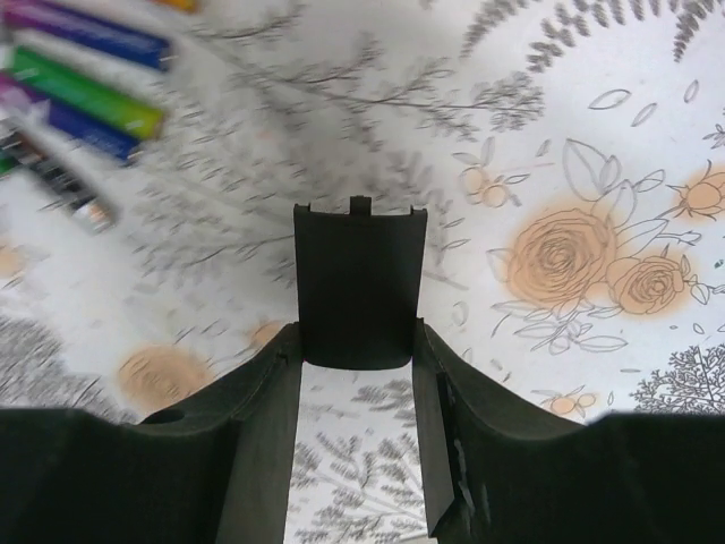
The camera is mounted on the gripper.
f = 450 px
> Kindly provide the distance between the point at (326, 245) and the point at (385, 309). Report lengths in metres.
0.03 metres
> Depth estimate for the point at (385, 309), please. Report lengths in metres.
0.14 metres
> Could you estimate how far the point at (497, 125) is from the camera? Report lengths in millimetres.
145 millimetres
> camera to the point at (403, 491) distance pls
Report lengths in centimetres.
23 centimetres
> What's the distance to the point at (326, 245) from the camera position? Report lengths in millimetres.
128 millimetres
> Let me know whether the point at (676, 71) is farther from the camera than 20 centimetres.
no
